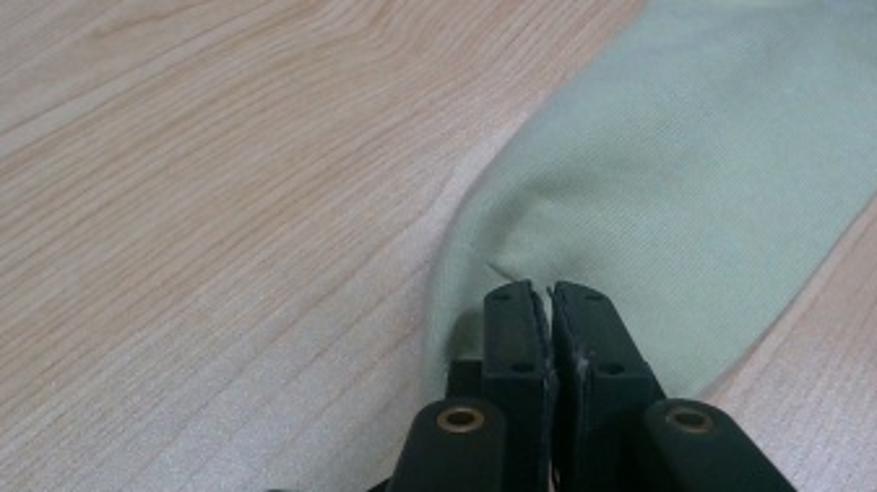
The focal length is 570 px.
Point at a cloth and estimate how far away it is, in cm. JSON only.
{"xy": [677, 188], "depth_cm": 11.7}
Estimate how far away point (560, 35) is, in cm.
15.0
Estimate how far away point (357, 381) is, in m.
0.113
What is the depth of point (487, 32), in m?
0.150
